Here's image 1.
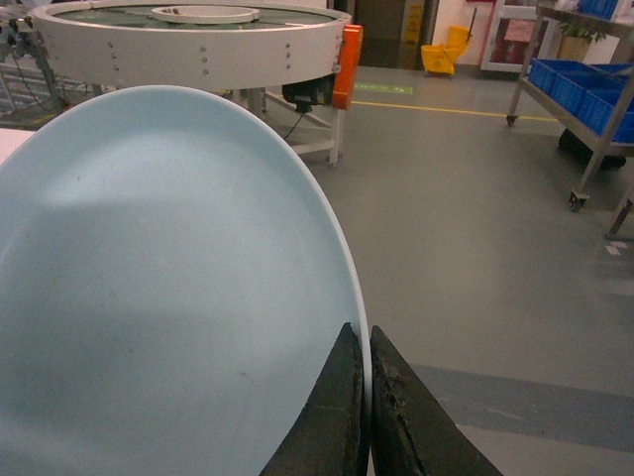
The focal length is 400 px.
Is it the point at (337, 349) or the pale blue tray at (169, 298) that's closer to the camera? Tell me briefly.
Should be the point at (337, 349).
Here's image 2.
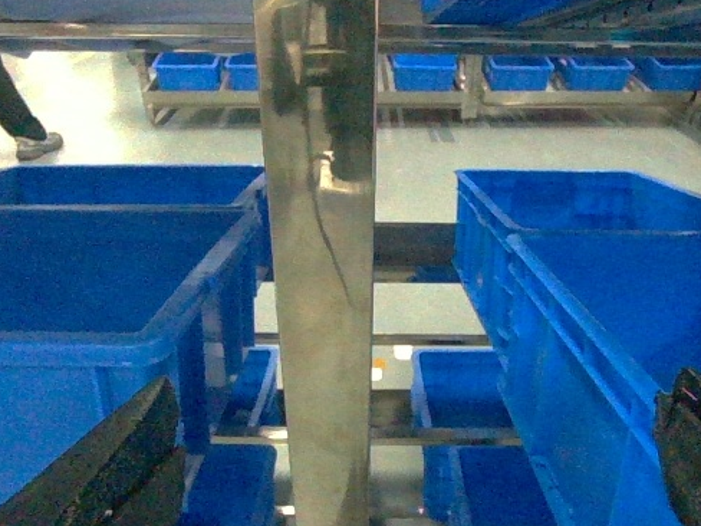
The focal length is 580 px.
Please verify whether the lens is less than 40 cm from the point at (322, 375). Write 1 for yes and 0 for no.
1
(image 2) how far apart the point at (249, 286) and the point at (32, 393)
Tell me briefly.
31.5 cm
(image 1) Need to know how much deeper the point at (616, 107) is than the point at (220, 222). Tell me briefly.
I'd say 177.5 cm.
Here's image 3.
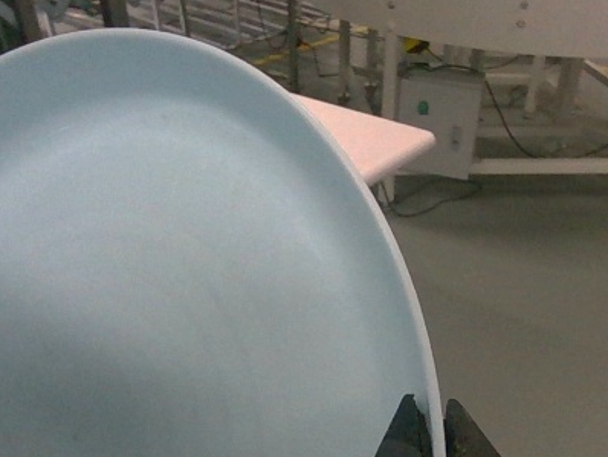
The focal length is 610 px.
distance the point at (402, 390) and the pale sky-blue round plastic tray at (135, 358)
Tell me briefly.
It's about 6.1 cm.
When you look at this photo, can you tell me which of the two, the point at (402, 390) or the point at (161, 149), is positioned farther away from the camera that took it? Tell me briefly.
The point at (161, 149).
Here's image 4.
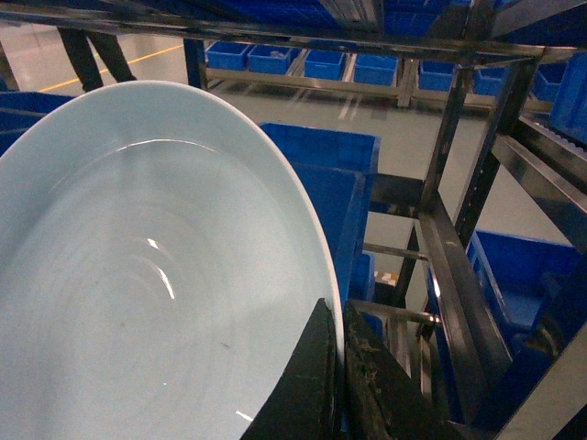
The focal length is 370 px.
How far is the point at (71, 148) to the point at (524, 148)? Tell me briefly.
The distance is about 81.4 cm.
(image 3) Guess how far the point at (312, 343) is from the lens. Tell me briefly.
I'd estimate 11.7 cm.
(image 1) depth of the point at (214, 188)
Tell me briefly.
The depth is 13.0 cm.
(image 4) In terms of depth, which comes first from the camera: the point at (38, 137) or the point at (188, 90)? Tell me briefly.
The point at (188, 90) is closer to the camera.
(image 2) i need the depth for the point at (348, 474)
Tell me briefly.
That's 27.4 cm.
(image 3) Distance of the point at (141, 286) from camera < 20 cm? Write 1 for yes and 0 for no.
1
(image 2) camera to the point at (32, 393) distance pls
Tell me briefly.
About 36.5 cm from the camera.
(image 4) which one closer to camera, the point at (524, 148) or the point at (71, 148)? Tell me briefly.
The point at (71, 148) sits closer.
